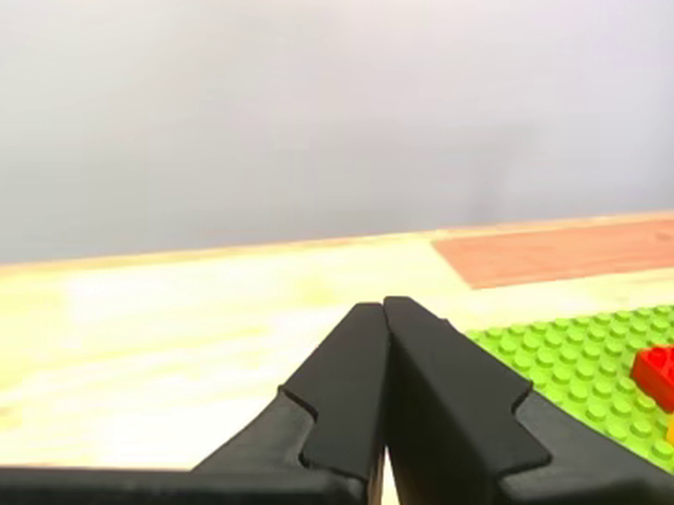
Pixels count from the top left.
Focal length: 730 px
[request] Say the depth of the spot at <113, 431>. Answer in centimeters.
[reply] 35.3 cm or so.
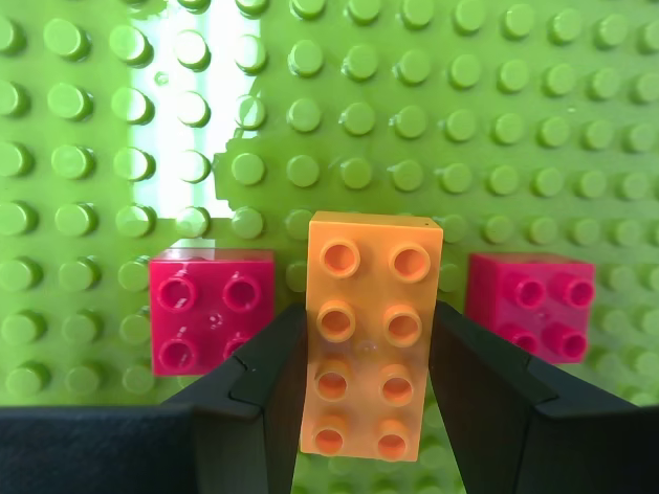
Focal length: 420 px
[request] Say the depth of the spot at <559, 483>. Answer in centimeters.
[reply] 5.3 cm or so.
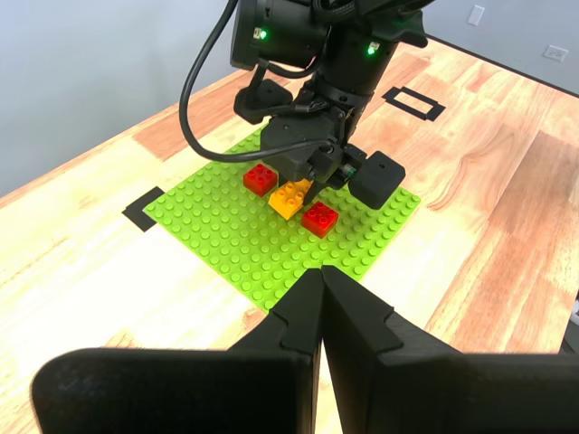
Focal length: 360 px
[request] Say the depth of the spot at <384, 87>. Answer in centimeters.
[reply] 64.4 cm or so.
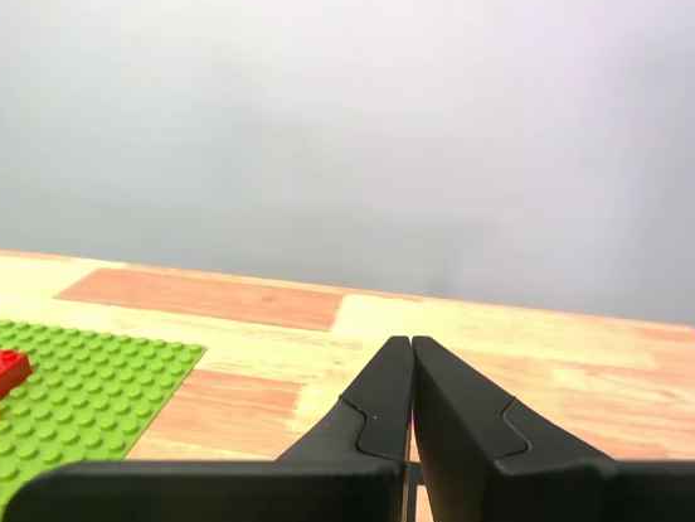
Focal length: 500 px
[request] Say the depth of the spot at <693, 270>. Answer in centimeters.
[reply] 97.4 cm or so.
